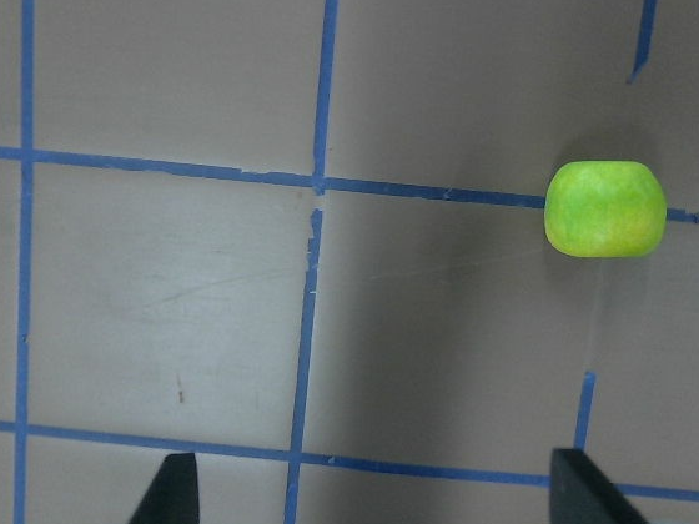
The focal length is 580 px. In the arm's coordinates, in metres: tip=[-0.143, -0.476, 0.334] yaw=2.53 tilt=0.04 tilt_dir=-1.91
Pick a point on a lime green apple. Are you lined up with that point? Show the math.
Lime green apple: at (606, 206)
Going straight down, the gripper lands at: (348, 295)
Gap right in the picture ≈ 0.177 m
Gap up in the picture ≈ 0.069 m
Picture right, in the arm's axes = (cos(yaw), sin(yaw)) = (cos(2.53), sin(2.53)) = (-0.819, 0.574)
Picture up, in the arm's axes = (-sin(yaw), cos(yaw)) = (-0.574, -0.819)
Move = gap right × picture right + gap up × picture up = 0.177 × (-0.819, 0.574) + 0.069 × (-0.574, -0.819) = (-0.185, 0.045) m
New position = tip + move = (-0.143, -0.476) + (-0.185, 0.045) = (-0.328, -0.431) m
Distance to move = √((-0.185)² + 0.045²) = 0.190 m
Lined up (within 0.02 m)? 0.190 ≥ 0.02, so no
